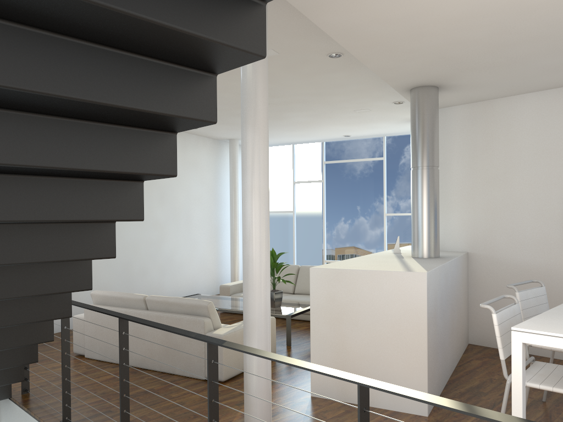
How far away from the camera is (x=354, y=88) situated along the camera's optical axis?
4644 millimetres

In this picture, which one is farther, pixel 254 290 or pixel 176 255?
pixel 176 255

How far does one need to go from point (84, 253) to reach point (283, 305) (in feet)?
10.0

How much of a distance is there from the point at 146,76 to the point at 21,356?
2109mm

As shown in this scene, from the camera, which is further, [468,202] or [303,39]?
[468,202]

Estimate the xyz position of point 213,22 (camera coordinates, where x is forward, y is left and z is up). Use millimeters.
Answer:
(1351, 188, 558)

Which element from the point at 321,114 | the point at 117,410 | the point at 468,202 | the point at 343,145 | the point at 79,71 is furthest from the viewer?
the point at 343,145

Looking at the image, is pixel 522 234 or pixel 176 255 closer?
pixel 522 234

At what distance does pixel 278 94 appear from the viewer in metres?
4.86

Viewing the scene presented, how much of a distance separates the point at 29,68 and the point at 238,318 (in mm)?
4733

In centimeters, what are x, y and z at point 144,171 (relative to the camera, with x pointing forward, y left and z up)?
(174, 49, 19)

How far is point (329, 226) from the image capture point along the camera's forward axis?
7906mm

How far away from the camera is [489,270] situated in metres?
4.34

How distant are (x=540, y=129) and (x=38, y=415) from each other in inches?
167

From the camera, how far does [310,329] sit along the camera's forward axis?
126 inches

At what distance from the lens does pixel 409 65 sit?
10.8 ft

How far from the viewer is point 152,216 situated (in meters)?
6.32

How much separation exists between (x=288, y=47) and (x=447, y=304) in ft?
7.11

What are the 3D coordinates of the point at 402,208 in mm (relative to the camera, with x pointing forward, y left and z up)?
(7349, -1820, 230)

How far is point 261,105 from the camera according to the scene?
2.56m

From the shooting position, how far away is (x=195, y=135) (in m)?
7.11

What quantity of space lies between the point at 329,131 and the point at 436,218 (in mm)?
3395

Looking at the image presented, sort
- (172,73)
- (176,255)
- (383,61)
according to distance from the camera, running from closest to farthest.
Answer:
(172,73)
(383,61)
(176,255)
